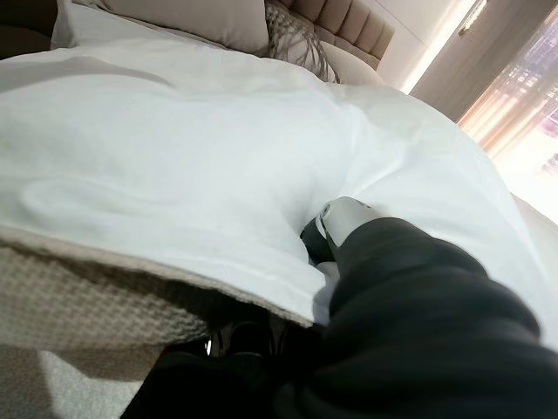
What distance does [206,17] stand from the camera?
0.859 m

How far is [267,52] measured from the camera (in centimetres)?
105.9

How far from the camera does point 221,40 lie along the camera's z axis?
92.5 cm

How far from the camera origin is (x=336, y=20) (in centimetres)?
146.9

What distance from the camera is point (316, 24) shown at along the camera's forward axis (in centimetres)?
142.4

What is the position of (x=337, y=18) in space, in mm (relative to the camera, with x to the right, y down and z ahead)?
(353, -1030, 1468)

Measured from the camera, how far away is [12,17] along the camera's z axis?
73.2 centimetres

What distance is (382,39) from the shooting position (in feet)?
5.731

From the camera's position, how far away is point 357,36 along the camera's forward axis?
1620mm

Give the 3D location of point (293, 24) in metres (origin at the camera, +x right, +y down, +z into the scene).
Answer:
(0.090, -0.787, 1.158)

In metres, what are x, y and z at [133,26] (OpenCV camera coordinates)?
(-0.326, -0.433, 0.645)

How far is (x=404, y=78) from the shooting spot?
2.344 metres
